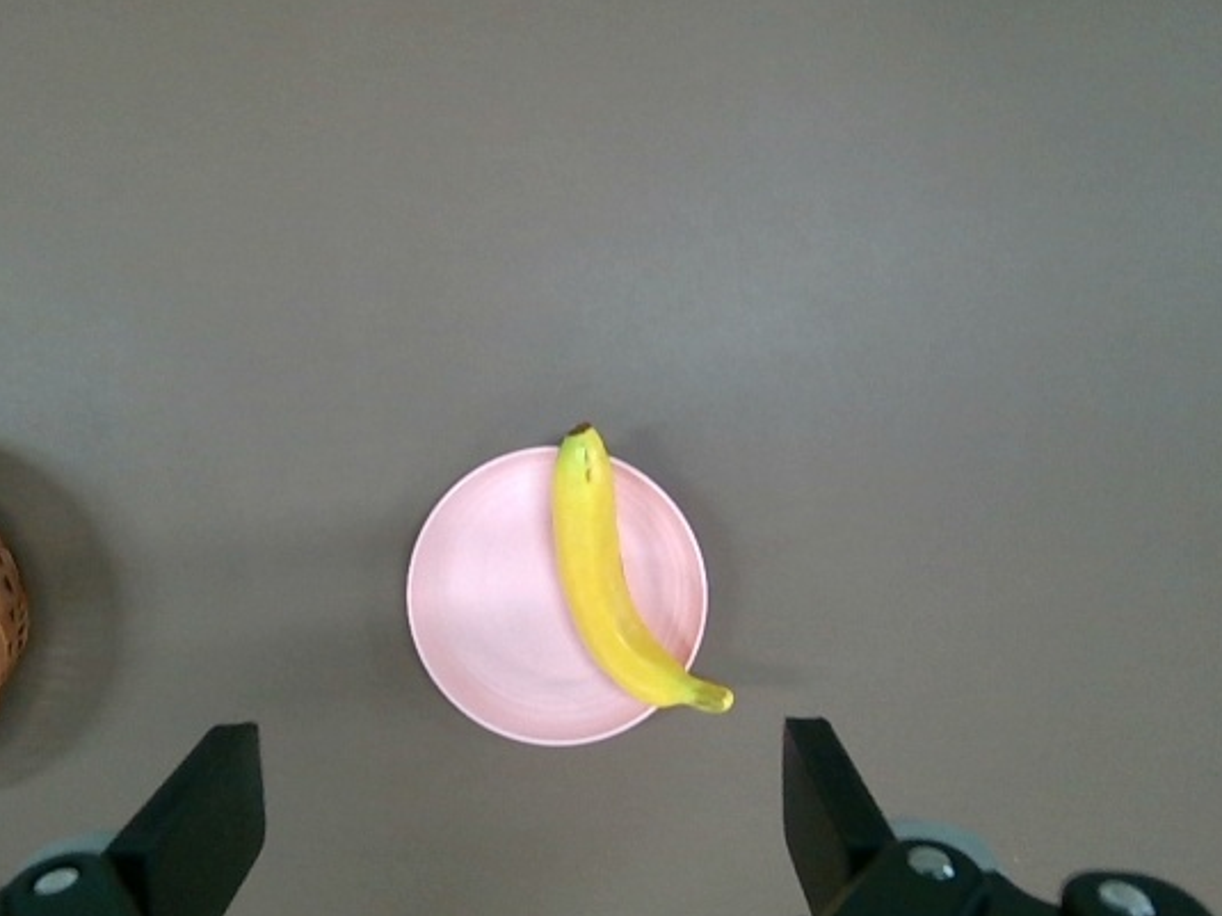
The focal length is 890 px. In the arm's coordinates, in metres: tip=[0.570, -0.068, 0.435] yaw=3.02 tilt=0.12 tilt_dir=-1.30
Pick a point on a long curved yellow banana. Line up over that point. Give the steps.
Long curved yellow banana: at (613, 629)
Spot straight below the gripper: (587, 508)
Offset right in the image ≈ 0.014 m
Offset up in the image ≈ -0.077 m
Image right, in the arm's axes = (cos(yaw), sin(yaw)) = (cos(3.02), sin(3.02)) = (-0.993, 0.121)
Image up, in the arm's axes = (-sin(yaw), cos(yaw)) = (-0.121, -0.993)
Move = offset right · image right + offset up · image up = 0.014 · (-0.993, 0.121) + (-0.077) · (-0.121, -0.993) = (-0.005, 0.078) m
New position = tip + move = (0.570, -0.068) + (-0.005, 0.078) = (0.565, 0.010) m
Length of the move = √((-0.005)² + 0.078²) = 0.078 m
Lined up to begin with (within 0.02 m)? 0.078 ≥ 0.02, so no
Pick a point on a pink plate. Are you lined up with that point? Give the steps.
Pink plate: at (496, 640)
Spot straight below the gripper: (587, 508)
Offset right in the image ≈ -0.064 m
Offset up in the image ≈ -0.093 m
Image right, in the arm's axes = (cos(yaw), sin(yaw)) = (cos(3.02), sin(3.02)) = (-0.993, 0.121)
Image up, in the arm's axes = (-sin(yaw), cos(yaw)) = (-0.121, -0.993)
Move = offset right · image right + offset up · image up = -0.064 · (-0.993, 0.121) + (-0.093) · (-0.121, -0.993) = (0.075, 0.085) m
New position = tip + move = (0.570, -0.068) + (0.075, 0.085) = (0.645, 0.017) m
Length of the move = √(0.075² + 0.085²) = 0.113 m
Lined up (within 0.02 m)? 0.113 ≥ 0.02, so no
